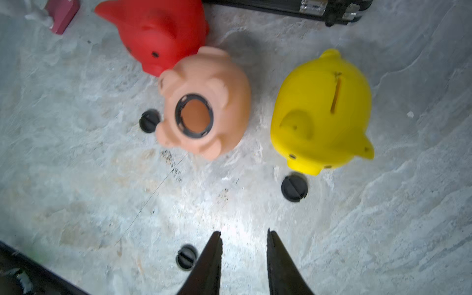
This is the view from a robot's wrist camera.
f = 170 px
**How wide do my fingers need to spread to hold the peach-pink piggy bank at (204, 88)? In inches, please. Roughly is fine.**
4 inches

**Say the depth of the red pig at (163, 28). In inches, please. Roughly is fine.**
7 inches

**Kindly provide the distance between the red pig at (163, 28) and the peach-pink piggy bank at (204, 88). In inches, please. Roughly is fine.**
3 inches

